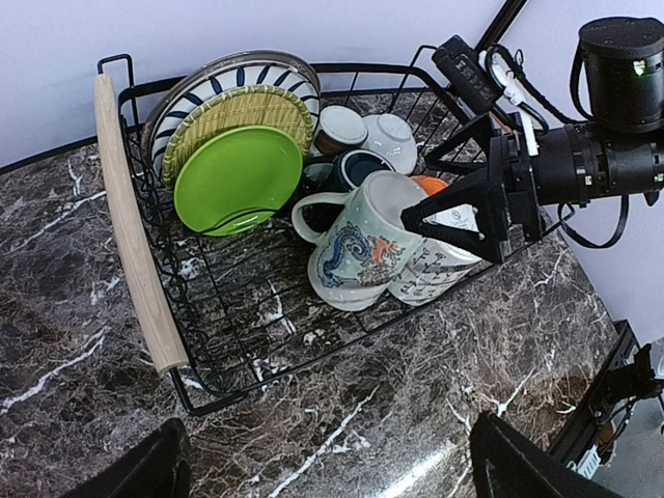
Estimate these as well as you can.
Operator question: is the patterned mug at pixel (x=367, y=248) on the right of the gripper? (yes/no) yes
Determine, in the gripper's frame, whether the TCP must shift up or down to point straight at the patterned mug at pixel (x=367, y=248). down
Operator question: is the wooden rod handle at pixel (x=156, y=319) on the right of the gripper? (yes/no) no
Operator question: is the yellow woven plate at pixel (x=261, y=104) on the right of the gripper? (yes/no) no
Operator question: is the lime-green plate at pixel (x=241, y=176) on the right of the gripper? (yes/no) no
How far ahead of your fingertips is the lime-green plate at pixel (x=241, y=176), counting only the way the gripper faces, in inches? 12.5
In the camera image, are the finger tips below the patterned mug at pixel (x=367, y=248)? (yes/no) yes
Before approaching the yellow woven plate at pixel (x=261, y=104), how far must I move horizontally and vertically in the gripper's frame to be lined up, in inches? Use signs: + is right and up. (-2.6, 3.3)
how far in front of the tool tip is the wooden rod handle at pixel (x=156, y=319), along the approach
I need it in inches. 2.9
